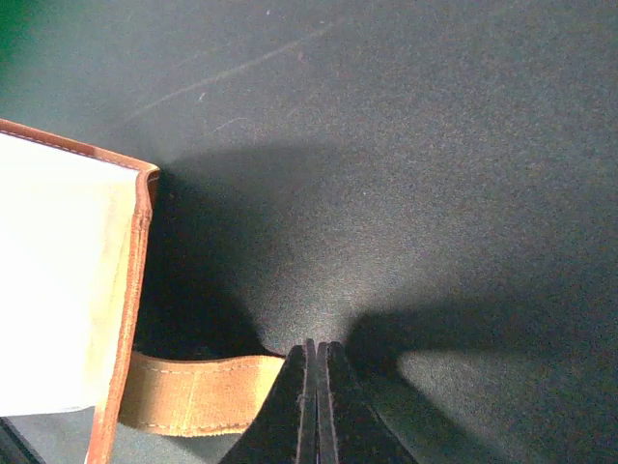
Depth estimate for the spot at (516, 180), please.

7.9 centimeters.

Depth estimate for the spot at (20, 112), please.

20.2 centimeters.

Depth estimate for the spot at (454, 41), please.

8.6 centimeters.

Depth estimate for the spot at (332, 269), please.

10.2 centimeters.

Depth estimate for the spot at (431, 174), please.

8.9 centimeters.

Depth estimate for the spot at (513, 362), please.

7.9 centimeters.

